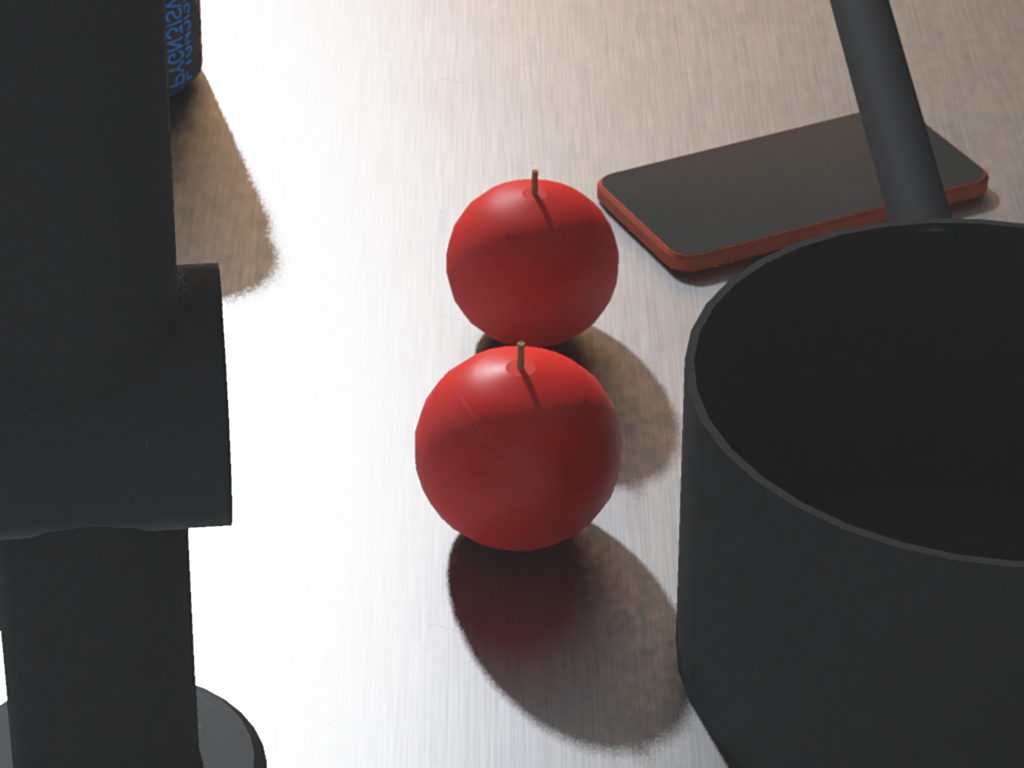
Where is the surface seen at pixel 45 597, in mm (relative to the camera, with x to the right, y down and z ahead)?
(-132, 61, 862)

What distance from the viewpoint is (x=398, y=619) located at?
3.443 feet

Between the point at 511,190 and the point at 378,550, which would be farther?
the point at 511,190

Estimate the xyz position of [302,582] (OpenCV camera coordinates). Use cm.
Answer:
(-7.3, 7.0, 106.5)

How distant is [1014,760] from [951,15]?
1.914ft

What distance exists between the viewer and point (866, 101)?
1.110m

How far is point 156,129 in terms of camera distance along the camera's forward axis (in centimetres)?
78.1

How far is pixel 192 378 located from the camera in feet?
2.705

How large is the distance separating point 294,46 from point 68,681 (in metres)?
0.575

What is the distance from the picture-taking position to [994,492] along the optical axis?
111.2 centimetres

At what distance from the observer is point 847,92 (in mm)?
1373

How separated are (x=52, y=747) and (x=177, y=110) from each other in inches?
19.92

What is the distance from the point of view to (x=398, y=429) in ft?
3.755

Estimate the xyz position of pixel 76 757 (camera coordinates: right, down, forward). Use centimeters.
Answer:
(-12.8, 11.0, 89.4)

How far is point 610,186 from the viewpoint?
1.282m

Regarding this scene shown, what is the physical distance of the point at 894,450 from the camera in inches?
43.45

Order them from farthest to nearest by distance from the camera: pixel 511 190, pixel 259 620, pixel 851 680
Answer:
pixel 511 190 → pixel 259 620 → pixel 851 680

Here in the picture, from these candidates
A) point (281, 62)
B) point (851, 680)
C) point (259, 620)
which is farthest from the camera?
point (281, 62)

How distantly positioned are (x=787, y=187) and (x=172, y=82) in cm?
27.8

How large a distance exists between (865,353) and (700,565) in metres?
0.137

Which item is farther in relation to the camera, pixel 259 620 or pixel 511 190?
pixel 511 190

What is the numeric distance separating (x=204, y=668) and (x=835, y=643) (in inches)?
8.84

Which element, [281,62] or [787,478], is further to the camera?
[281,62]
